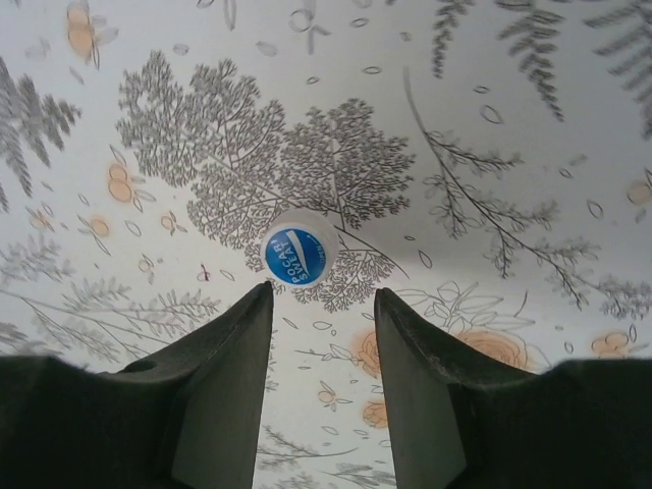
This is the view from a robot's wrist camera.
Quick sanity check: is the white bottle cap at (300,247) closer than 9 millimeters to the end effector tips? No
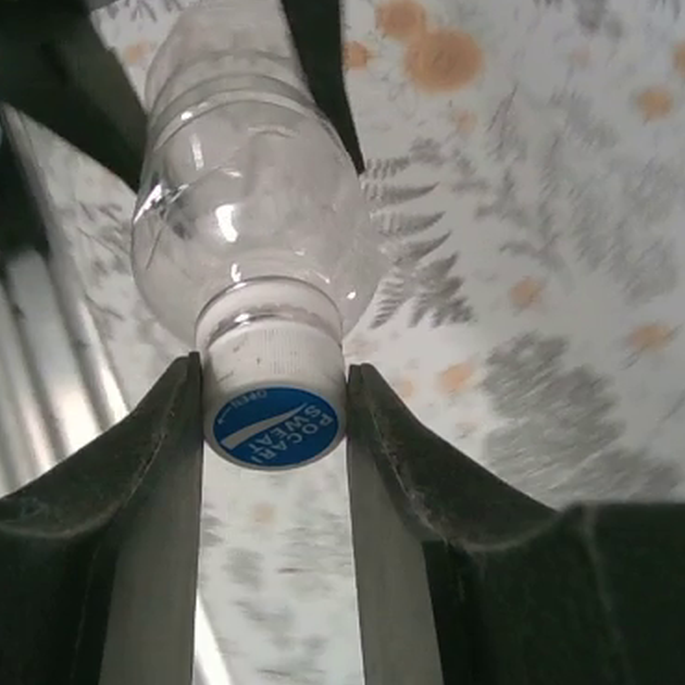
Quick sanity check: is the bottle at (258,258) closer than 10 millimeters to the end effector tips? No
